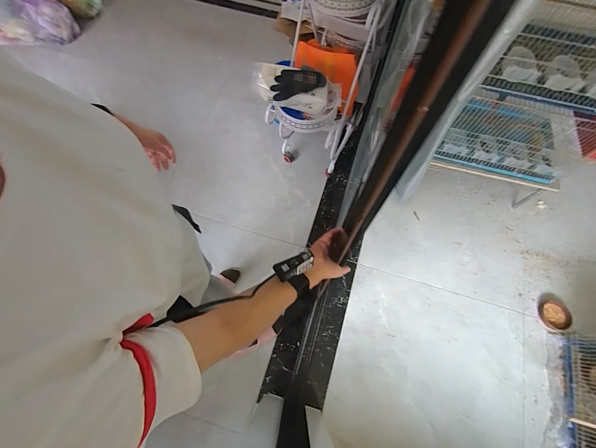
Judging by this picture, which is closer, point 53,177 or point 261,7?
point 53,177

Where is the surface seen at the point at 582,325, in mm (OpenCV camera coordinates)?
(1323, 468, 1297)

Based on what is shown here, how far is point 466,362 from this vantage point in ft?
4.07

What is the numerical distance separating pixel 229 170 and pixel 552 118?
1.42m

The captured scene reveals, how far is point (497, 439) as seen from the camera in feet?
3.80

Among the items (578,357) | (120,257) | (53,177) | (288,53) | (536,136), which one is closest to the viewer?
(53,177)

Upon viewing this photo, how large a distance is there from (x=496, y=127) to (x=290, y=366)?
128.9cm

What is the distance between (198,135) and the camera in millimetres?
1694

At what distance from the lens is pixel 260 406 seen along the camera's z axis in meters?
1.16

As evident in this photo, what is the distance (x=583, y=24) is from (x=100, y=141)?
168.2 centimetres

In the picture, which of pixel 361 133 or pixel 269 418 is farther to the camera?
pixel 361 133

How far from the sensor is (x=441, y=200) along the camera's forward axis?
1518mm

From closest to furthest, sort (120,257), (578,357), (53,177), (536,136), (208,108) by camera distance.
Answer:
(53,177) < (120,257) < (536,136) < (578,357) < (208,108)

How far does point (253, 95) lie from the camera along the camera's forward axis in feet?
5.59

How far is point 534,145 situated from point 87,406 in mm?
1508

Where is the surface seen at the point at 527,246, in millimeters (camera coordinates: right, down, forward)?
(1193, 114, 1451)

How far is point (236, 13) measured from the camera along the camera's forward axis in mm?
2158

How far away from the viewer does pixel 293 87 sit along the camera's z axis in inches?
38.71

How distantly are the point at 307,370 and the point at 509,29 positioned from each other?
131.7 centimetres

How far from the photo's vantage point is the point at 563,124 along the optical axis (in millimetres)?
1006

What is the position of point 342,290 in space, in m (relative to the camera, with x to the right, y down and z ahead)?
(0.212, 0.313, 1.368)

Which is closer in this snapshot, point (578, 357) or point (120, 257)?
point (120, 257)

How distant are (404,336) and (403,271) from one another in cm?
29.8
